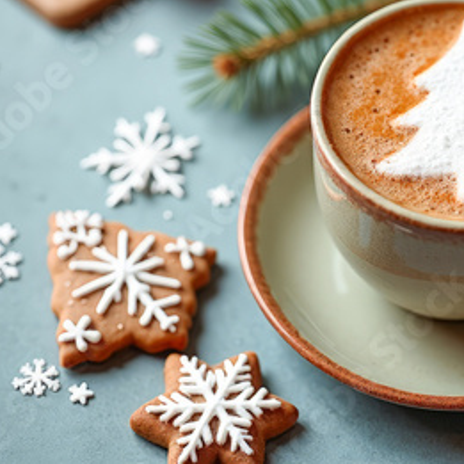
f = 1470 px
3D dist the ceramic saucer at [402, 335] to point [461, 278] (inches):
1.7
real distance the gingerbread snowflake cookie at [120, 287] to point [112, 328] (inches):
0.7
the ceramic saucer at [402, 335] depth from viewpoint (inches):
20.3
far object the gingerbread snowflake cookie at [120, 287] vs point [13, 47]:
point [13, 47]
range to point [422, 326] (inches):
20.4
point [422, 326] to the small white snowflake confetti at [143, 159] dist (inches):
5.2
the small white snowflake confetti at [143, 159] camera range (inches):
22.7
